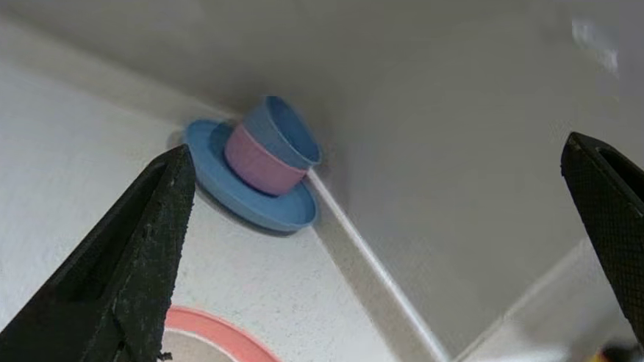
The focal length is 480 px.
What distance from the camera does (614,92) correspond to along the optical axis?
46.1 cm

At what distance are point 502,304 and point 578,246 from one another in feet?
0.310

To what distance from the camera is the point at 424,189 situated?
0.578 meters

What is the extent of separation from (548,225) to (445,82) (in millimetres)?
219

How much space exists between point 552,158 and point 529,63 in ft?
0.381

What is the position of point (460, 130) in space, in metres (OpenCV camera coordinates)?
(0.165, -0.060, 0.566)

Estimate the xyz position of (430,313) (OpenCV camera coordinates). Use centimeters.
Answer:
(12.1, 14.8, 52.9)

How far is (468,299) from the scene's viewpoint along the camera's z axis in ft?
1.662

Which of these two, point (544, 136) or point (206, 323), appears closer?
point (206, 323)

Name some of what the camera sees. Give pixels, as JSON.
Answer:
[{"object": "blue plate", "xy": [248, 195]}]

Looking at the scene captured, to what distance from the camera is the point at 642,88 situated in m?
0.447

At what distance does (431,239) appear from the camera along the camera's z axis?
554 millimetres

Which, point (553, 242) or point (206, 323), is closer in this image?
point (206, 323)

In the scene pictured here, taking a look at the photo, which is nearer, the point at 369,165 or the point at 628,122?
the point at 628,122

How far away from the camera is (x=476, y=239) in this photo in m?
0.519

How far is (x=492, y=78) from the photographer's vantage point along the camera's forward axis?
21.75 inches

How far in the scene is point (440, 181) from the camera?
22.32 inches

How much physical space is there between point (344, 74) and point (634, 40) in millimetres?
364
